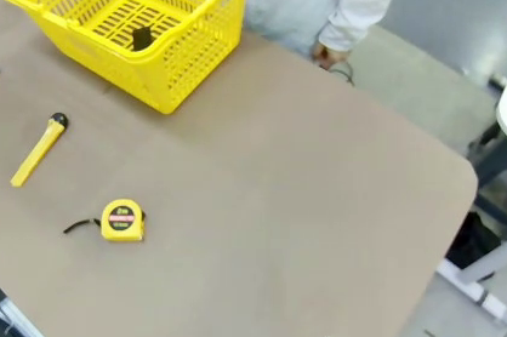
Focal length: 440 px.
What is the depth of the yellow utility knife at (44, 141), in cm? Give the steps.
Real span ≈ 14.3 cm
Endpoints: (11, 184), (64, 116)
Span in the image = sqrt((64 - 11)^2 + (184 - 116)^2) = 86 px
Depth = focal length * real span / span in the image = 440 * 14.3 / 86 = 73.2 cm
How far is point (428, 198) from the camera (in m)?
0.576
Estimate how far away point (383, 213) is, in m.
0.578
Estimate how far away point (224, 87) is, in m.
0.689
